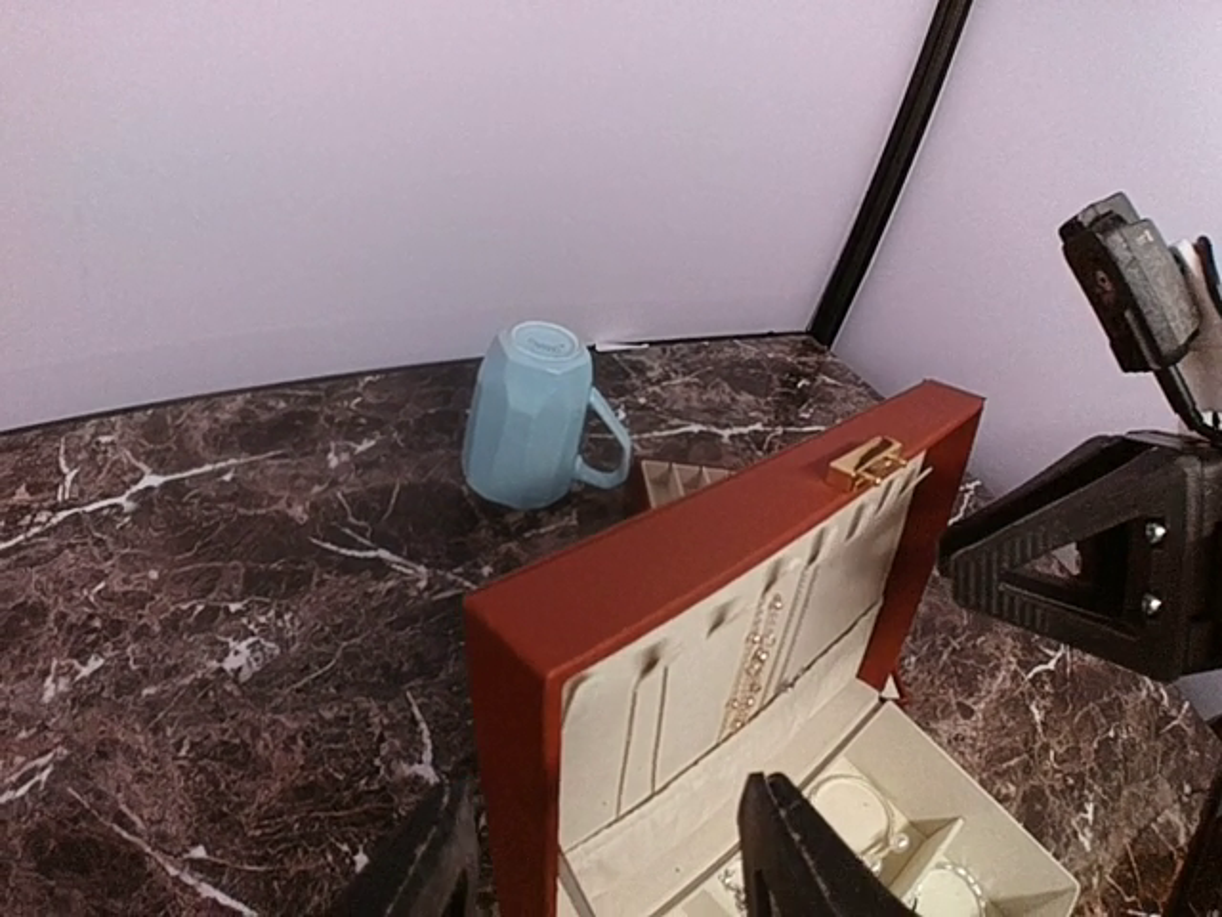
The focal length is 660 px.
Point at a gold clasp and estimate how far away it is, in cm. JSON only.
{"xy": [871, 463], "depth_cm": 17.0}
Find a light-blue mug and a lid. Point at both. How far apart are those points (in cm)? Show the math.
Light-blue mug: at (537, 392), depth: about 39.8 cm
Lid: at (579, 640), depth: about 11.2 cm
Difference in the image plane: about 8.0 cm
Depth difference = 39.8 - 11.2 = 28.6 cm
Distance = sqrt(difference in the image plane^2 + depth difference^2) = sqrt(8.0^2 + 28.6^2) = 29.7 cm
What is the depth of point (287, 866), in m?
0.235
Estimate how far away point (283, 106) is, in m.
0.378
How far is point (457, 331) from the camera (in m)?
0.585
